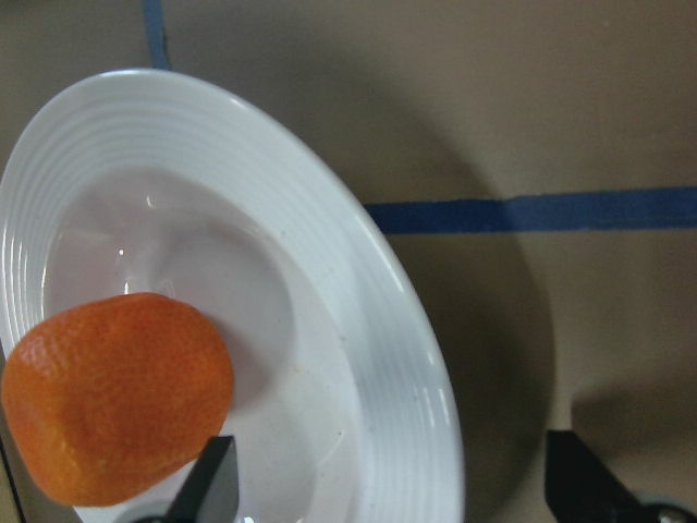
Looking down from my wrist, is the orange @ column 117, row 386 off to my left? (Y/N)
Y
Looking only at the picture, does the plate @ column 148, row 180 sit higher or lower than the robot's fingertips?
The plate @ column 148, row 180 is higher in the picture.
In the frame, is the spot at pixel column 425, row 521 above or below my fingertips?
The spot at pixel column 425, row 521 appears below the fingertips in the frame.
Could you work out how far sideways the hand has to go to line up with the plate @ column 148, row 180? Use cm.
Approximately 8 cm to the left.
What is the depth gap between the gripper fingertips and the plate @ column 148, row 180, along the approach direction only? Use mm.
25 mm in the pointing direction.
